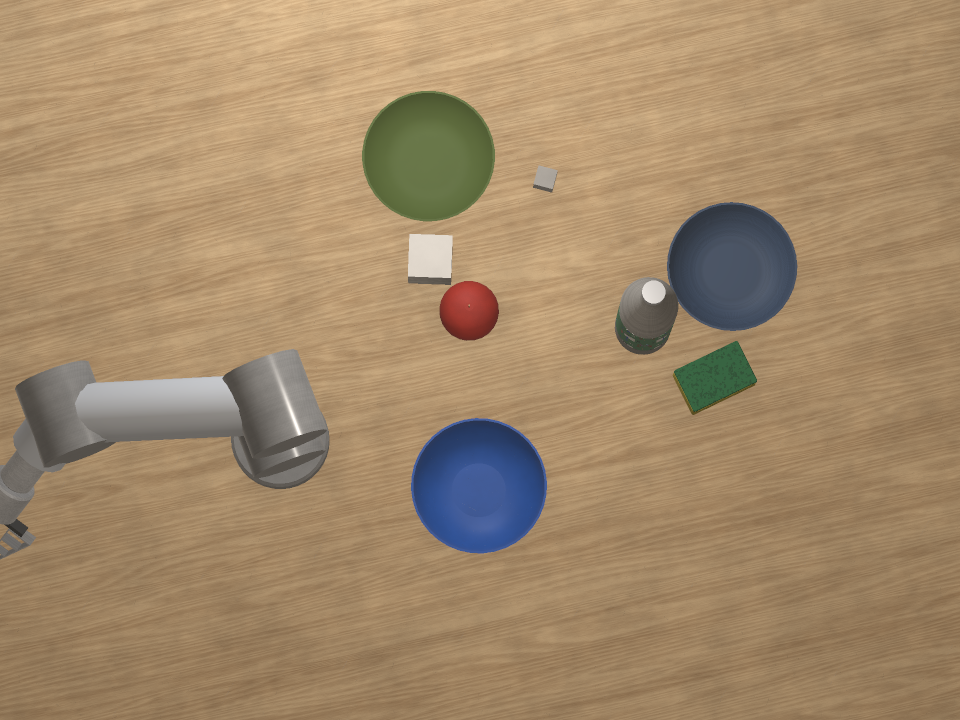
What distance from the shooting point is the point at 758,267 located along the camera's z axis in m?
5.273

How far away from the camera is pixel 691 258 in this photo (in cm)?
527.0

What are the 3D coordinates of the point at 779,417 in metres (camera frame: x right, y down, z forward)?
(0.404, 0.078, 5.248)

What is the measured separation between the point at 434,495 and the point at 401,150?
475 millimetres

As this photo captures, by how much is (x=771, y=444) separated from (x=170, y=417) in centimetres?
85.9

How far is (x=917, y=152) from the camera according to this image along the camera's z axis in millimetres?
5300

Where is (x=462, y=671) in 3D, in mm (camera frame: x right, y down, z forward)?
(-23, 416, 5198)

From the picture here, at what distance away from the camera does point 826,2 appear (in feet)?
17.483

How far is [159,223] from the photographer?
5281mm

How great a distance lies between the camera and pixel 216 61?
17.430ft

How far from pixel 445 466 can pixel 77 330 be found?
0.532 metres

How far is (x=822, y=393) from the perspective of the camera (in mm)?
5253

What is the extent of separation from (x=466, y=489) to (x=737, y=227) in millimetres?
512

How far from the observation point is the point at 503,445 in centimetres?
522.1
